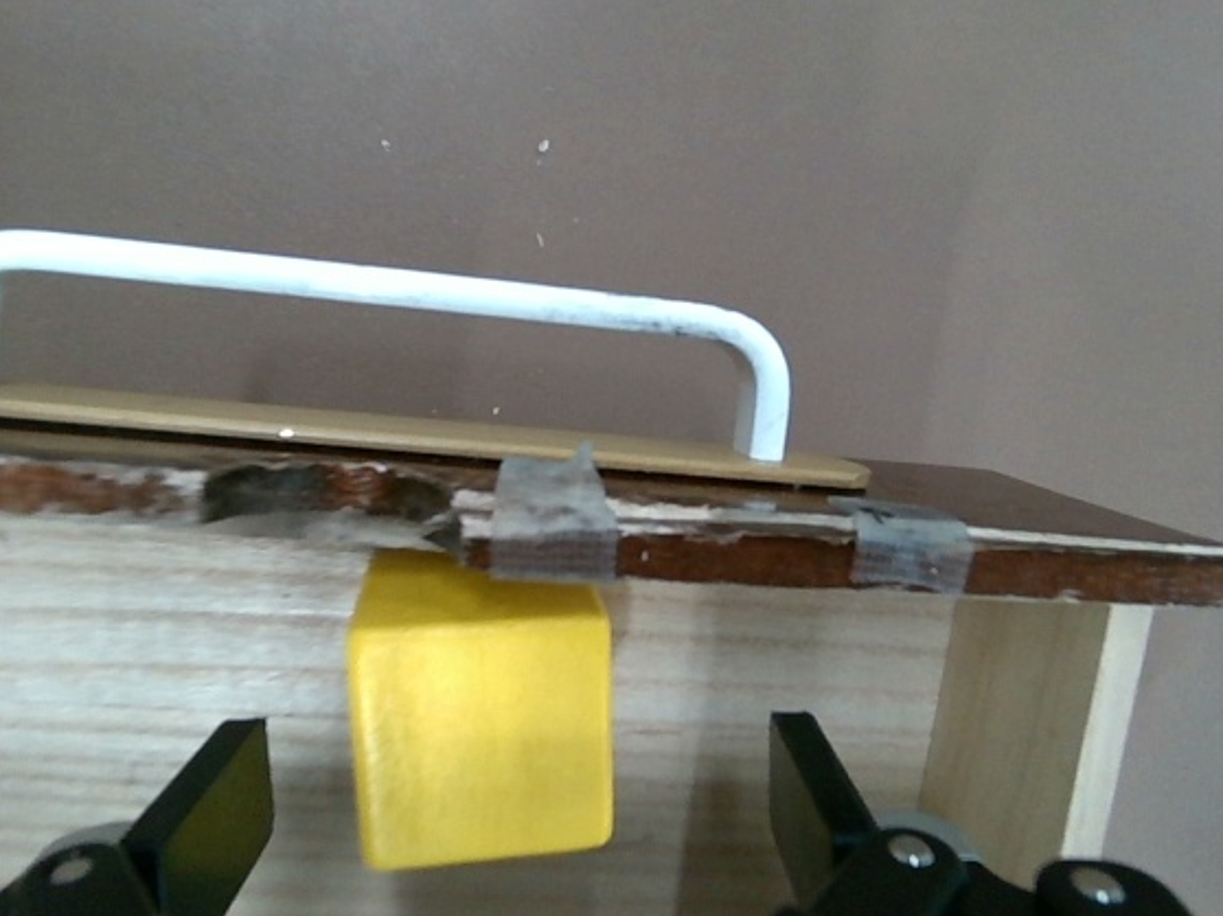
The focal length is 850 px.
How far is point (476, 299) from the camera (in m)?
0.163
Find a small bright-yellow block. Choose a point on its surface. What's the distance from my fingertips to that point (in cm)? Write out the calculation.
Where the fingertips would meet: at (521, 730), depth ≈ 16.4 cm
Small bright-yellow block: at (481, 711), depth ≈ 15.5 cm
Ahead = object depth − fingertip depth = 15.5 − 16.4 = -0.9 cm
Right of the fingertips ≈ -0.7 cm
Down from the fingertips ≈ -0.7 cm
Straight-line distance = √(ahead² + right² + down²) = √((-0.9)² + (-0.7)² + (-0.7)²) = 1.3 cm
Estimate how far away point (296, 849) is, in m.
0.209
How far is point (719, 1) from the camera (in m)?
0.297
